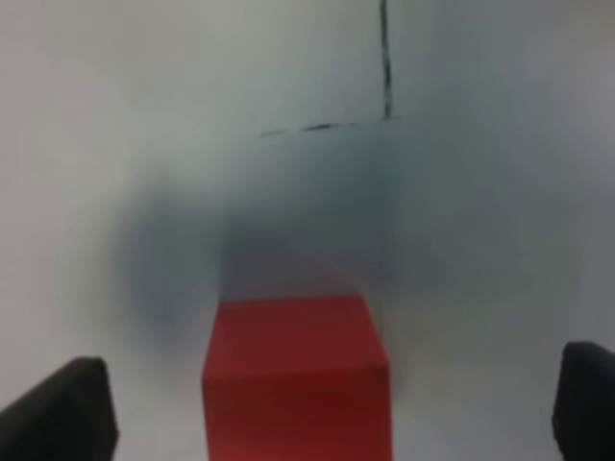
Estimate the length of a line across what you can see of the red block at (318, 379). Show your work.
Real span ≈ 4.0 cm
Endpoints: (202, 383), (388, 377)
Span in the image = √((388 - 202)² + (383 - 377)²) = 186 px
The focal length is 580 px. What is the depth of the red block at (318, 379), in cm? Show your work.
Distance = focal length · real span / span in the image = 580 · 4.0 / 186 = 12.5 cm
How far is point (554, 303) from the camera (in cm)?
16.8
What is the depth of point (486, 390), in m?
0.171
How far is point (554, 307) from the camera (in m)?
0.168
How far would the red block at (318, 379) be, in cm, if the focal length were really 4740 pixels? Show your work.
Distance = focal length · real span / span in the image = 4740 · 4.0 / 186 = 101.9 cm
